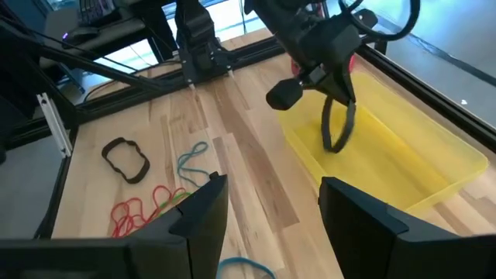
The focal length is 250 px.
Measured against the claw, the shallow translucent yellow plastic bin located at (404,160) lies right.
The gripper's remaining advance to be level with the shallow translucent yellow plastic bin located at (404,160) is 27 cm.
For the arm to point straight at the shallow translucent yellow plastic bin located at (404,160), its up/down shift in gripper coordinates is 11 cm down.
